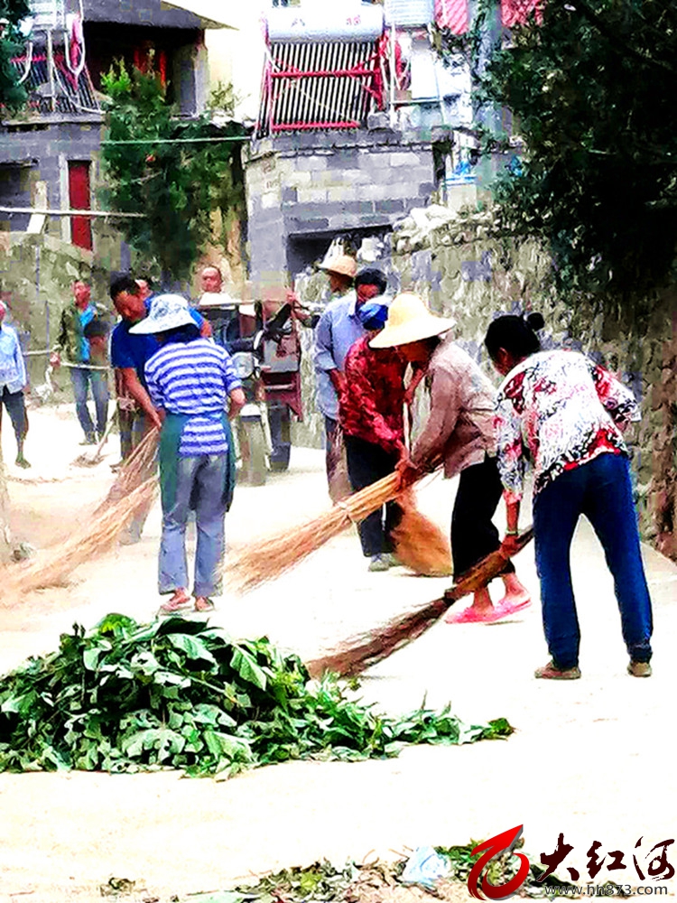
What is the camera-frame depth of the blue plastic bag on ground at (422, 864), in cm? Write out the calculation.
Opposite edges: (401, 873), (451, 873)
True size across the line of sight ≈ 12.8 cm
Size in the image = 451 - 401 = 50 px
Focal length ≈ 2060 px
Distance from the camera = focal length × true size / size in the image = 2060 × 12.8 / 50 = 527.4 cm
